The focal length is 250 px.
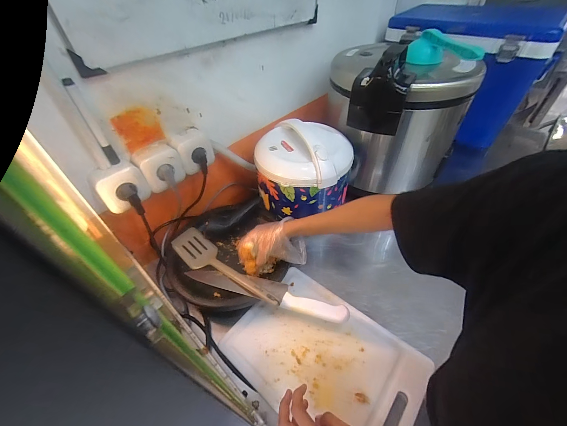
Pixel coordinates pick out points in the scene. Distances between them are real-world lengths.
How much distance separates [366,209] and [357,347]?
0.904ft

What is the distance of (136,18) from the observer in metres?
0.404

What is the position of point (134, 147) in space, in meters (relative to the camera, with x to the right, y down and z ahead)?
(-0.294, -0.129, 0.493)

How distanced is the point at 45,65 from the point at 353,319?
67.2 cm

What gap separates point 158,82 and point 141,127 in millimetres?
92

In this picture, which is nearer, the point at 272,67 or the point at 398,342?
the point at 398,342

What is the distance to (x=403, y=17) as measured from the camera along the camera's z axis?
0.791 meters

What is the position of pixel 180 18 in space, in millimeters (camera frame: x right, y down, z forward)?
(-185, -349, 451)

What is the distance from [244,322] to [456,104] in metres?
0.665

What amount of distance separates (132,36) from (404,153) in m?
0.615

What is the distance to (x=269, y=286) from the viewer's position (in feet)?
1.740

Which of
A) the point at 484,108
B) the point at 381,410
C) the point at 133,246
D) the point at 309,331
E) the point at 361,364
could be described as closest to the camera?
the point at 381,410

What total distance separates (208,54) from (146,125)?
0.638ft

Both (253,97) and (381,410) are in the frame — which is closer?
(381,410)

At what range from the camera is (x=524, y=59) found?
2.169ft

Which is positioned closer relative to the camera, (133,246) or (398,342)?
(398,342)

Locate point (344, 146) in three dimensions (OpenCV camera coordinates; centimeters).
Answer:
(15.2, -16.5, 62.4)

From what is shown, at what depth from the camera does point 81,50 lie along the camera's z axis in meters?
0.376

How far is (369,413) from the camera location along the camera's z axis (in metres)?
0.419

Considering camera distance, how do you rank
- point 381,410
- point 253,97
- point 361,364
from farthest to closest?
point 253,97, point 361,364, point 381,410

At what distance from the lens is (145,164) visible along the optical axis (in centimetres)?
49.3

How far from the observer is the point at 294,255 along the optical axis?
1.736 feet

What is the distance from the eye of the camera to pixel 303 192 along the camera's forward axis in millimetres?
586
